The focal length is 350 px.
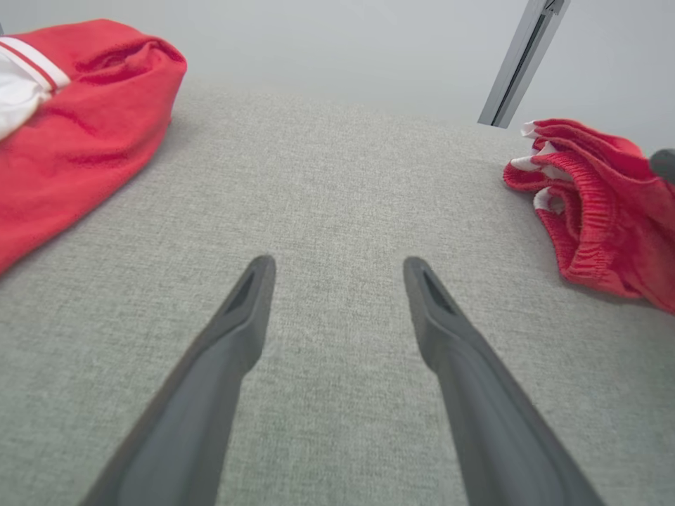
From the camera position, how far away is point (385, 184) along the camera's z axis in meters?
0.245

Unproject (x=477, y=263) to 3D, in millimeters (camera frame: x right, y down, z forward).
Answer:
(81, 6, 197)

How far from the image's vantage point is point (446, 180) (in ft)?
0.846

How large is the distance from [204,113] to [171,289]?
0.621ft

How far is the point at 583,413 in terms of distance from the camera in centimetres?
14.5

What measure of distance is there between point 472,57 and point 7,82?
2.139ft

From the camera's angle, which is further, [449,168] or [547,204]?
[449,168]

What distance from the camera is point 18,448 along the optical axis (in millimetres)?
117

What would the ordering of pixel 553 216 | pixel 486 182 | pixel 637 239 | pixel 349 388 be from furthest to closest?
1. pixel 486 182
2. pixel 553 216
3. pixel 637 239
4. pixel 349 388

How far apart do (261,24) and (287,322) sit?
25.44 inches

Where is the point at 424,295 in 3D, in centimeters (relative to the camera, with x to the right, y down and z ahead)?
(2.2, 1.1, 8.8)

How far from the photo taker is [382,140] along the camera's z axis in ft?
0.967

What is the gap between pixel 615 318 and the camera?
0.182 meters

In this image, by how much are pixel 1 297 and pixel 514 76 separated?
761mm

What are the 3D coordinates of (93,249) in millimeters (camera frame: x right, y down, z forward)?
(-122, -2, 175)

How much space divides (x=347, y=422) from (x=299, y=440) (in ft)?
0.063

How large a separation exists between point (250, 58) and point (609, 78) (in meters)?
0.676

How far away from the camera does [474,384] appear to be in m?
0.066

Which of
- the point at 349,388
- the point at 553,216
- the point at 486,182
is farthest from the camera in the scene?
the point at 486,182

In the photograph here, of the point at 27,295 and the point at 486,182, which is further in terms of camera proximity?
the point at 486,182

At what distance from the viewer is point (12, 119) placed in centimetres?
18.6

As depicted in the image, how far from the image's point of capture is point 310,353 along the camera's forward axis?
0.151 meters
